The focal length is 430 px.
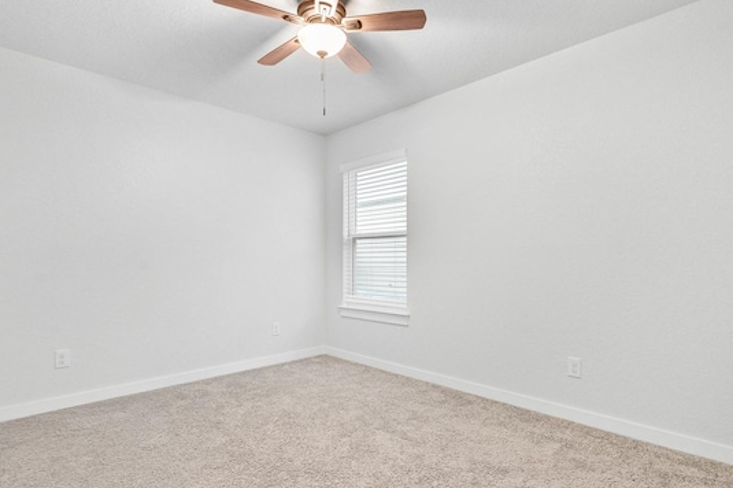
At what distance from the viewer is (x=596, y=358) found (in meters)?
2.61

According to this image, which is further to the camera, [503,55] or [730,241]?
[503,55]

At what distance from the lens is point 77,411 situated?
2.85 m

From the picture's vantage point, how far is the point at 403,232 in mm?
3891

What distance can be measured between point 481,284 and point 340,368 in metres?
1.59

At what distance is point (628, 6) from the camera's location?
2.32 meters

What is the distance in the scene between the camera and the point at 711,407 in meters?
2.19

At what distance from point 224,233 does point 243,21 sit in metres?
1.91

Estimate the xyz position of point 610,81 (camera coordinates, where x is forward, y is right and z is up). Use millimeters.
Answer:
(2595, 1459, 969)

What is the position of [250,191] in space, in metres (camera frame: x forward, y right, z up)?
(4.04, -1.09, 0.49)

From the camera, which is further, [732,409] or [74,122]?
[74,122]

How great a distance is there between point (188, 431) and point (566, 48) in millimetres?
3338

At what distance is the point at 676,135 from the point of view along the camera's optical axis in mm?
2337

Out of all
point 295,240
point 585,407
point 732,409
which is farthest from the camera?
point 295,240

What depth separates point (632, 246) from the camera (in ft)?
8.13

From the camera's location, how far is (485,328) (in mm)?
3174

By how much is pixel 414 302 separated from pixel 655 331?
178 cm

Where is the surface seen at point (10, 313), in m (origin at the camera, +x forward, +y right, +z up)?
(2.75, -2.28, -0.45)

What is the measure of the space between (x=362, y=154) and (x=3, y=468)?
3.41m

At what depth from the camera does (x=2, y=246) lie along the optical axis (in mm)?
2745

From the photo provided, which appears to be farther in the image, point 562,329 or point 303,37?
point 562,329

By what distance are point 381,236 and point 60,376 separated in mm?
2707

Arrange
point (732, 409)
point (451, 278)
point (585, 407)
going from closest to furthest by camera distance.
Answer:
point (732, 409) → point (585, 407) → point (451, 278)
